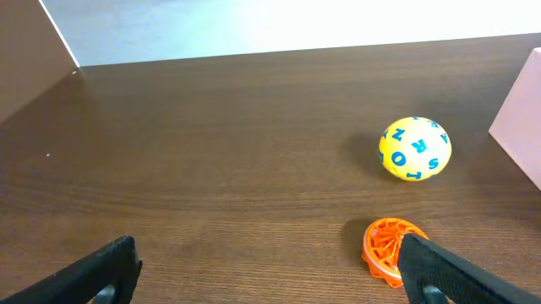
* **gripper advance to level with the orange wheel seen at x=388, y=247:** 9 centimeters
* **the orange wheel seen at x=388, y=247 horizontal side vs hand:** Right
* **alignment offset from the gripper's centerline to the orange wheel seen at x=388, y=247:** 9 centimeters to the right; 9 centimeters down
